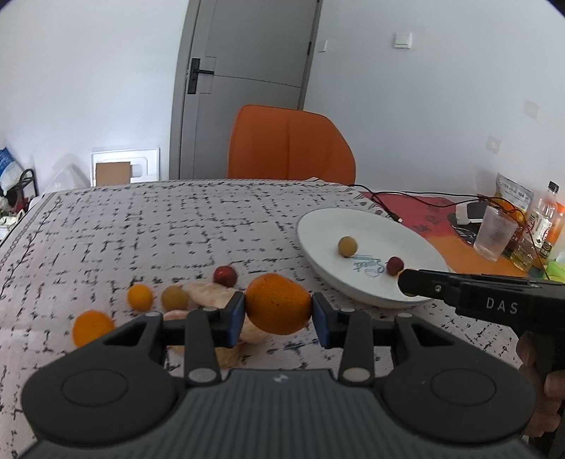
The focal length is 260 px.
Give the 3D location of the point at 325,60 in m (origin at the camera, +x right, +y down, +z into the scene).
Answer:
(0.291, -1.133, 1.404)

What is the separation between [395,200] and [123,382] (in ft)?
2.26

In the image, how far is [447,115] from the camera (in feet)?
2.51

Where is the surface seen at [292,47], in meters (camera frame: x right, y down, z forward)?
(0.085, -1.278, 1.445)

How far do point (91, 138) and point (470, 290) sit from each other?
1.83 m

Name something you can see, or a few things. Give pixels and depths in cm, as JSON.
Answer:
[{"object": "plate", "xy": [318, 226], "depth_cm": 35.2}, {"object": "plastic cup", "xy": [494, 233], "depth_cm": 41.2}, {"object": "brownish fruit", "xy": [174, 297], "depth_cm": 20.8}, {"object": "small orange fruit", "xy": [140, 297], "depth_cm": 20.3}, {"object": "red fruit", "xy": [225, 276], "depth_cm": 24.6}, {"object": "orange chair", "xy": [290, 143], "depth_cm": 84.7}]

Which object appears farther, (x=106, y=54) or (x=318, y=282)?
(x=106, y=54)

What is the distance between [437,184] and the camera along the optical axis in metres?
0.87

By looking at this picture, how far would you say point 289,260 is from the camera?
0.32 m

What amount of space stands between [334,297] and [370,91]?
4.002 feet

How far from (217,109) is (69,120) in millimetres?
998

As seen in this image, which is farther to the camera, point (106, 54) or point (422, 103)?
point (106, 54)

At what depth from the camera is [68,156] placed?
48.18 inches

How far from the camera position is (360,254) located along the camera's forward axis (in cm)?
34.8

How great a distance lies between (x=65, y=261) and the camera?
23.0cm

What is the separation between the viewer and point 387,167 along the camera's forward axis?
43.54 inches

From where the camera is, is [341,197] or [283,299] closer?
[283,299]

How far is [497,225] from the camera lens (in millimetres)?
403
